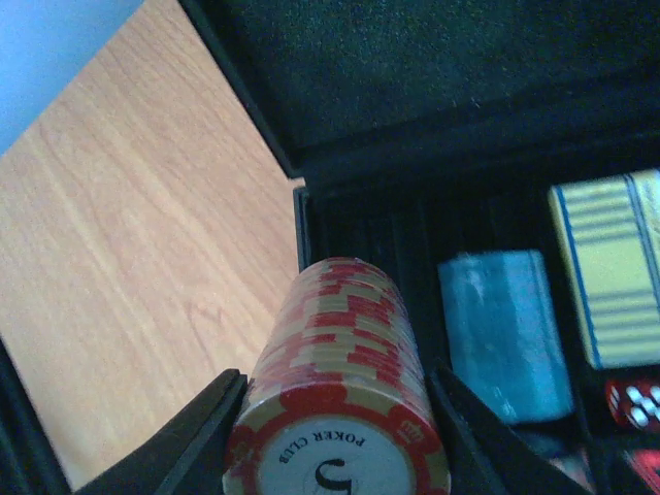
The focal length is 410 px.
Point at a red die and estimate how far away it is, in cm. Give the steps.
Pixel: (633, 401)
Opposite edges: (632, 381), (632, 426)
Apparent size = 426 − 381 = 45 px
Actual size ≈ 1.5 cm
Distance from the camera = focal length × actual size ÷ apparent size = 410 × 1.5 ÷ 45 = 13.7 cm
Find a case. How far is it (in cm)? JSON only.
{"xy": [429, 119], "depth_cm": 15.6}
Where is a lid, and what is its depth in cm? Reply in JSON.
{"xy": [365, 88], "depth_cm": 14.7}
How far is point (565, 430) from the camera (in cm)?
14.2
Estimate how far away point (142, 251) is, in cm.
23.9
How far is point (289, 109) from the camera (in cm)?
15.3
